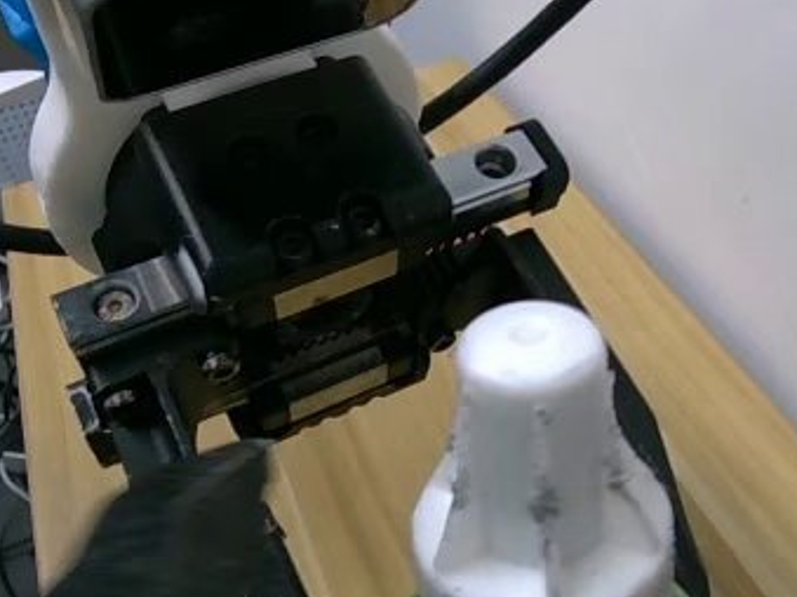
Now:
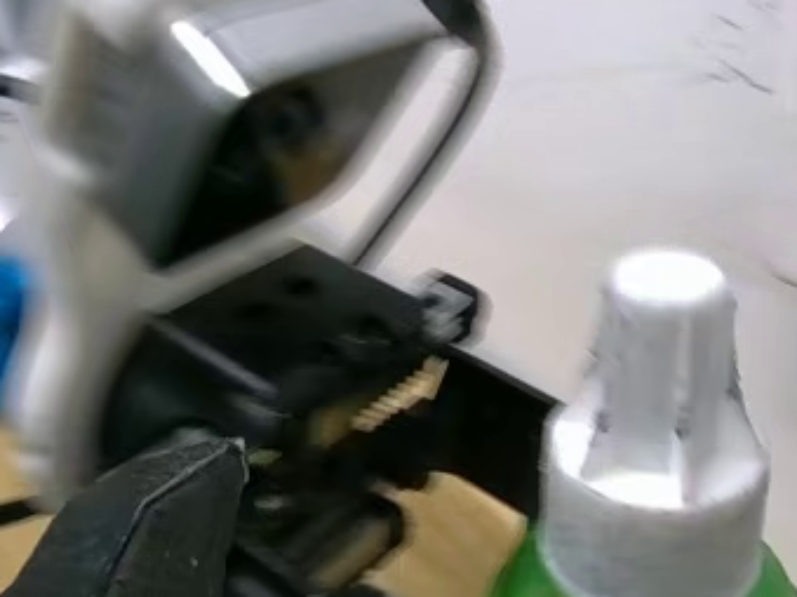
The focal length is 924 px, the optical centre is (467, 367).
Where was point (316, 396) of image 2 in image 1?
moved
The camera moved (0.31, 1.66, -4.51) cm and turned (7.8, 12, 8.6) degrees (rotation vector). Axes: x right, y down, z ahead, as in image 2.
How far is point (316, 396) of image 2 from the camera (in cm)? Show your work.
In image 1: it moved, so can't triangulate
Estimated depth ≈ 14.6 cm
